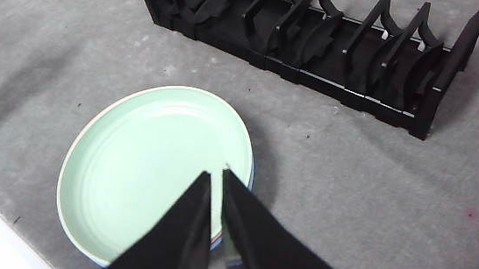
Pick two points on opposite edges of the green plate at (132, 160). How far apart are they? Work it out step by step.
Actual size ≈ 19.9 cm
Edges: (57, 191), (251, 152)
Apparent size = sqrt((251 - 57)^2 + (191 - 152)^2) = 198 px
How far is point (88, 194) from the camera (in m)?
0.415
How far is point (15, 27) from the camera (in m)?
0.677
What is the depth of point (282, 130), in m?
0.438
